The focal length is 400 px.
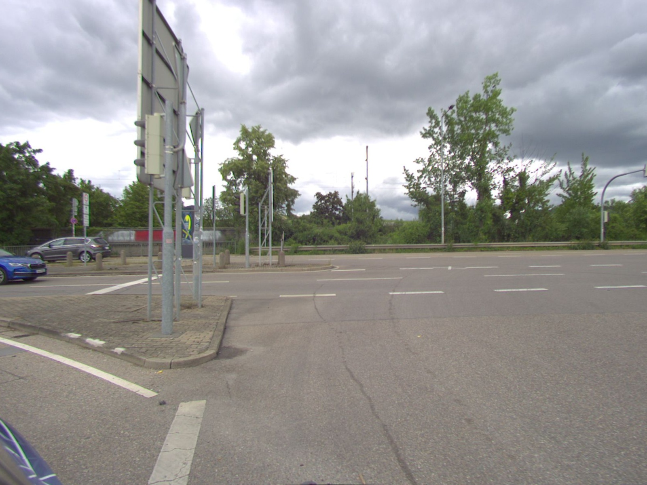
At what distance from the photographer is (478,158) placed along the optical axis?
3379 cm

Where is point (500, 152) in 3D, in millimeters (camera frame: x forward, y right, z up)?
(35747, 15865, 7802)

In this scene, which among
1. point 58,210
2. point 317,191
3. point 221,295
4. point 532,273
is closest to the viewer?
point 221,295

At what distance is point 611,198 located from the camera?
53690 mm

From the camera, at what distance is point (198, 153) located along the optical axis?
8.61 meters

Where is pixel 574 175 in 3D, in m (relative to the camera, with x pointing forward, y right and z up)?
(37.21, 23.53, 6.12)

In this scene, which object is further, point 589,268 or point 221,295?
point 589,268

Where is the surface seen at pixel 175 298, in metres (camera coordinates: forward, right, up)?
(9.16, -3.32, -1.21)

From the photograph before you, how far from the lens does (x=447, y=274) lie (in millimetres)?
13986

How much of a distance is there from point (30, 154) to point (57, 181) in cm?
257

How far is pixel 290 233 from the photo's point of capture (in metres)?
34.5

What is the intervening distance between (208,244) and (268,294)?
29.5 m

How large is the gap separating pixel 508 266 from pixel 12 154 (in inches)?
1300

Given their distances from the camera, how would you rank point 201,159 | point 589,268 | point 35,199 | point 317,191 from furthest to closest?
point 317,191 → point 35,199 → point 589,268 → point 201,159

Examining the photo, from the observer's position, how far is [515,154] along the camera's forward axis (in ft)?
117

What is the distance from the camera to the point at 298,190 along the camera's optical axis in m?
34.9

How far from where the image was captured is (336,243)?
31984 millimetres

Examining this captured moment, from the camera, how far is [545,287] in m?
10.7

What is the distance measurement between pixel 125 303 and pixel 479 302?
24.2 feet

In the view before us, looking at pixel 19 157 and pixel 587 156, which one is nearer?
pixel 19 157

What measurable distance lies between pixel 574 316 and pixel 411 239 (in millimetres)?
26464

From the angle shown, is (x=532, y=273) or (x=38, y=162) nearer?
(x=532, y=273)

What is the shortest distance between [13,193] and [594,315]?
113 ft
